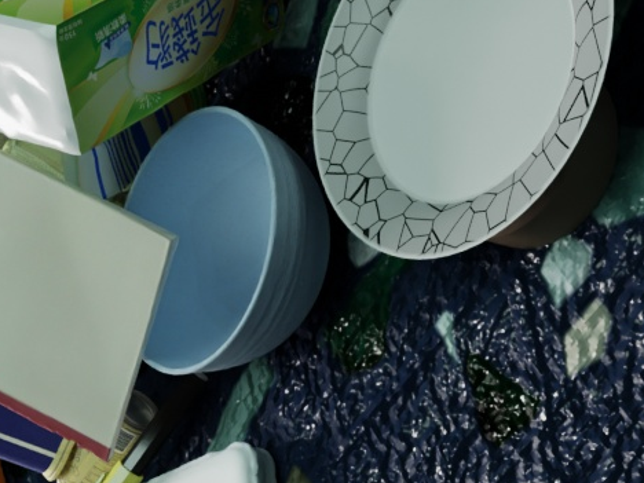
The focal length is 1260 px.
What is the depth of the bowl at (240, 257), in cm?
72.2
